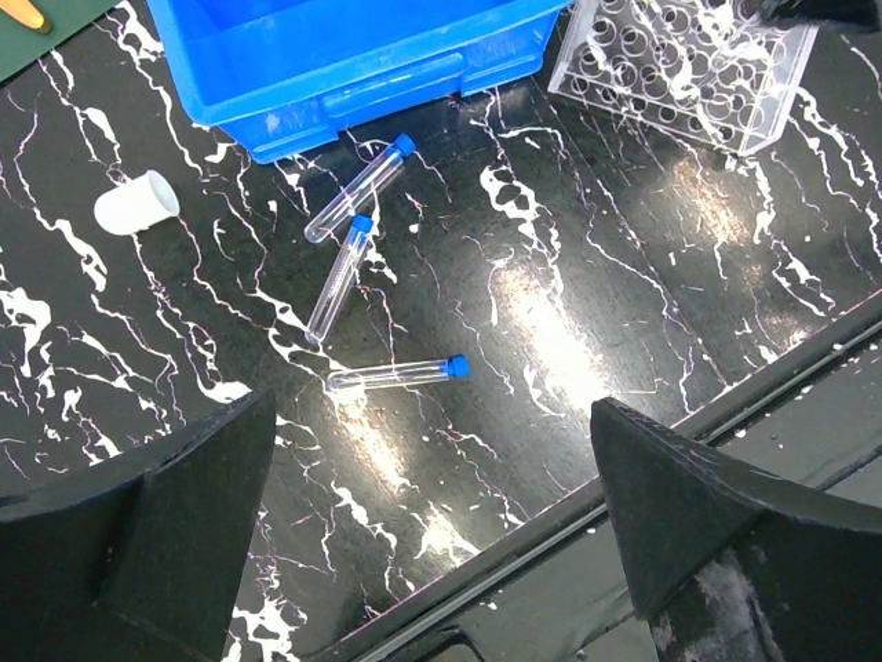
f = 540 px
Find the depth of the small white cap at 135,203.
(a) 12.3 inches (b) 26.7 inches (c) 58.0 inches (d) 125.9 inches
a
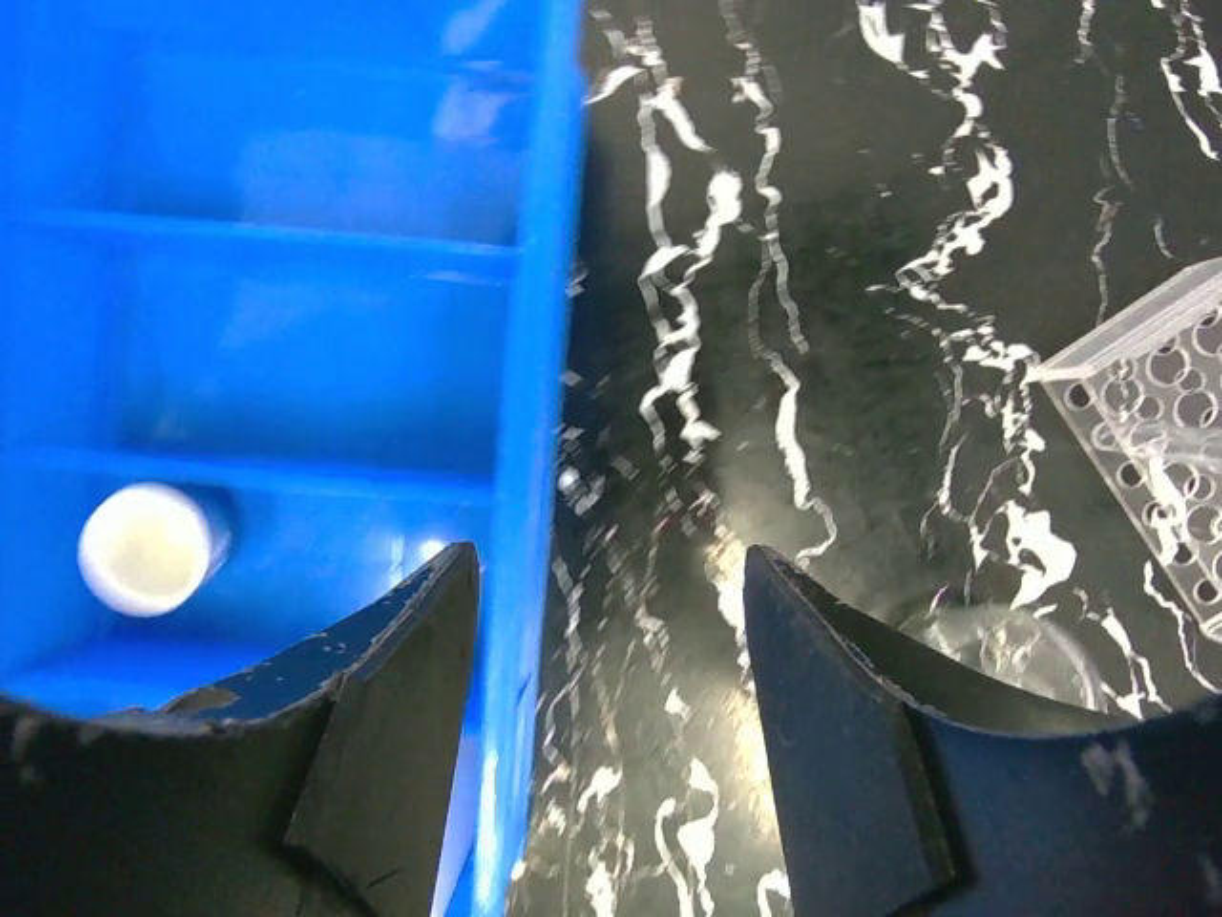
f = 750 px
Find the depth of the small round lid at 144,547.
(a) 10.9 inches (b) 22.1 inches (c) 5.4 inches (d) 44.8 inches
a
